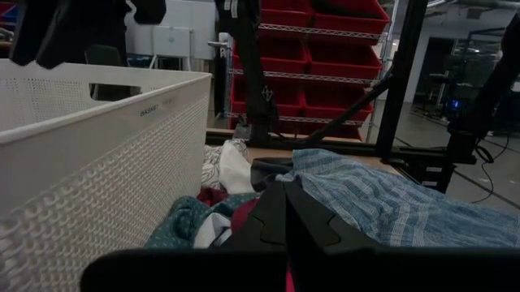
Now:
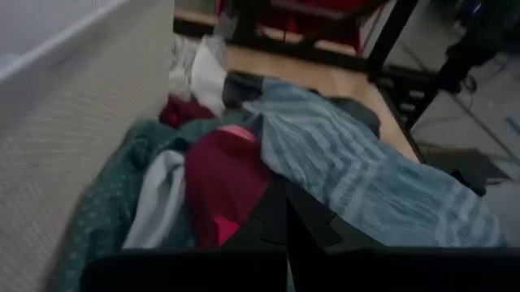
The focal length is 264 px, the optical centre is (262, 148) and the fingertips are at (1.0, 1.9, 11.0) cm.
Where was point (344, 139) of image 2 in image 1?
[385, 185]
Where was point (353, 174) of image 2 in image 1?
[405, 216]
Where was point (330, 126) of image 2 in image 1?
[367, 174]
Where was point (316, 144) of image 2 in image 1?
[358, 190]
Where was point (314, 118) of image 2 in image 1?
[350, 170]
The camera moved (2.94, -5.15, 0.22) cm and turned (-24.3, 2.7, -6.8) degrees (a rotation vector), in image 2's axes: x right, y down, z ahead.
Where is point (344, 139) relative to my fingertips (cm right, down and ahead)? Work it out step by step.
Same point in image 1: (385, 185)
Lens distortion: small
Corrected for the turn = (385, 185) rotated by (24.3, -2.7, 6.8) degrees = (374, 85)
Disparity in y = 85 − 139 = -54 px
Pixels from centre = 85 − 148 = -63 px
Depth = (focal length × move down − pixels from centre × move ahead) / disparity = (264 × (-5.15) − (-63) × 0.22) / (-54) = (-1359.6 − (-13.86)) / (-54) = -1345.74 / (-54) = 24.9 cm
Right of the camera = (x − centre x) × depth / focal length = (344 − 262) × 24.9 / 264 = 7.7 cm
Down from the camera = (y − centre y) × depth / focal length = (139 − 148) × 24.9 / 264 = -0.8 cm
Offset = (right, down, depth) − fingertips = (7.7, -0.8, 24.9) − (1.0, 1.9, 11.0) = (6.7, -2.7, 13.9) cm
Between the fingers? no
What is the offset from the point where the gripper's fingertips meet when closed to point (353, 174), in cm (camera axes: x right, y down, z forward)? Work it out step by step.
Same point in image 1: (405, 216)
Lens distortion: small
Corrected for the turn = (405, 216) rotated by (24.3, -2.7, 6.8) degrees = (383, 117)
Disparity in y = 117 − 174 = -57 px
Pixels from centre = 117 − 148 = -31 px
Depth = (focal length × move down − pixels from centre × move ahead) / disparity = (264 × (-5.15) − (-31) × 0.22) / (-57) = (-1359.6 − (-6.82)) / (-57) = -1352.78 / (-57) = 23.7 cm
Right of the camera = (x − centre x) × depth / focal length = (353 − 262) × 23.7 / 264 = 8.2 cm
Down from the camera = (y − centre y) × depth / focal length = (174 − 148) × 23.7 / 264 = 2.3 cm
Offset = (right, down, depth) − fingertips = (8.2, 2.3, 23.7) − (1.0, 1.9, 11.0) = (7.2, 0.4, 12.7) cm
Between the fingers? no
